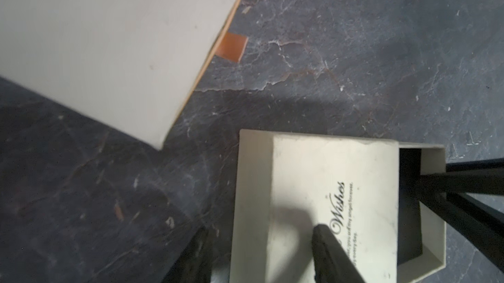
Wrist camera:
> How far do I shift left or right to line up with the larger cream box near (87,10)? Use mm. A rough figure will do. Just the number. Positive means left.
48
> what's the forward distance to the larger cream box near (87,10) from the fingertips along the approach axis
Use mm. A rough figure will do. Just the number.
6
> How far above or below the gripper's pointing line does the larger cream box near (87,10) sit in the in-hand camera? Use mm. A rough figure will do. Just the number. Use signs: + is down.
-82
